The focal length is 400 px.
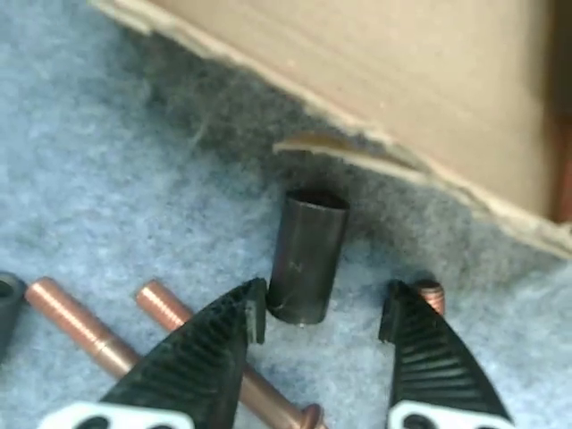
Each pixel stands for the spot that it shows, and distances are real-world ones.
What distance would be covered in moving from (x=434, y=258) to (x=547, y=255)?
0.102ft

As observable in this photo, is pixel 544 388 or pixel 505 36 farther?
pixel 544 388

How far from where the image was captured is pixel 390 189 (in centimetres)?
11.4

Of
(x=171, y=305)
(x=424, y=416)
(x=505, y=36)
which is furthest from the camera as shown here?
(x=171, y=305)

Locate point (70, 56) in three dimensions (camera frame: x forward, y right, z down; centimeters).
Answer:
(11.1, -6.2, -4.3)

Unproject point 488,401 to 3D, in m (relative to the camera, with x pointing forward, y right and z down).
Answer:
(0.079, 0.037, 0.036)

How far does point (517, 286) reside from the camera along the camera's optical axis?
0.118m

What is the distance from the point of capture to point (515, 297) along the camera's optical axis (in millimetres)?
119

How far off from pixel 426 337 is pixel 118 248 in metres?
0.092

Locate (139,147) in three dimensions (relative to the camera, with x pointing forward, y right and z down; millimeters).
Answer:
(116, -45, -19)

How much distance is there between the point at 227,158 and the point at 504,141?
0.075 metres

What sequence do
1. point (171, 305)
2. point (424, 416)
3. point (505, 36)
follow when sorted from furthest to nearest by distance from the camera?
point (171, 305) → point (505, 36) → point (424, 416)

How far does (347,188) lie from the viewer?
0.377 ft

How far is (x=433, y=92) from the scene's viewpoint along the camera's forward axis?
4.15 inches

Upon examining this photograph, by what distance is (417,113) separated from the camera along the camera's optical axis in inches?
4.19

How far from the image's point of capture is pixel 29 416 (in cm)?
14.2

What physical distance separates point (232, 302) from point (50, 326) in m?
0.069

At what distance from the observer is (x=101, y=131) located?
11.5 cm

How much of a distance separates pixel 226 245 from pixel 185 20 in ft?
0.204

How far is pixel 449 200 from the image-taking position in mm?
114

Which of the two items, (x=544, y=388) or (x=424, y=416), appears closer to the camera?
(x=424, y=416)
